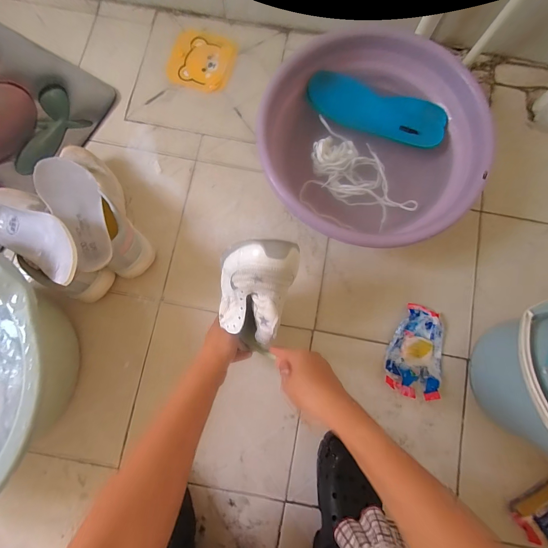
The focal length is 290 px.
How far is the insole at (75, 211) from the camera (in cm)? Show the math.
Edge pixels: (47, 158), (106, 266)
Physical size ≈ 20.2 cm
Size in pixels = √((106 - 47)² + (266 - 158)²) = 123 px
Distance = focal length × physical size / size in pixels = 290 × 20.2 / 123 = 47.6 cm
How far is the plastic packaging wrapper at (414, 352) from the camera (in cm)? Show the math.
Edge pixels: (417, 304), (411, 398)
Physical size ≈ 17.7 cm
Size in pixels = √((417 - 411)² + (398 - 304)²) = 94 px
Distance = focal length × physical size / size in pixels = 290 × 17.7 / 94 = 54.6 cm
